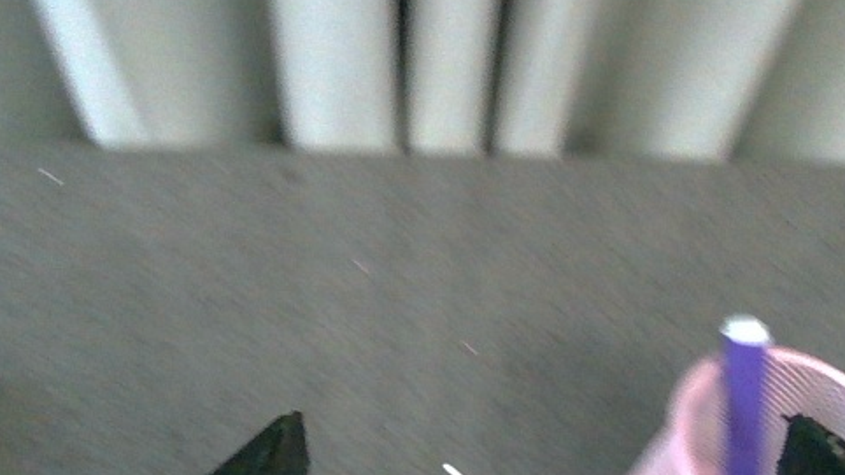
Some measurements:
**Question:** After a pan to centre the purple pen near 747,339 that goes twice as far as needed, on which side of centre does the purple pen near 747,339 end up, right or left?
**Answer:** Left

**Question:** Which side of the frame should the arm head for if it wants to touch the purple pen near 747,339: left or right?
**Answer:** Right

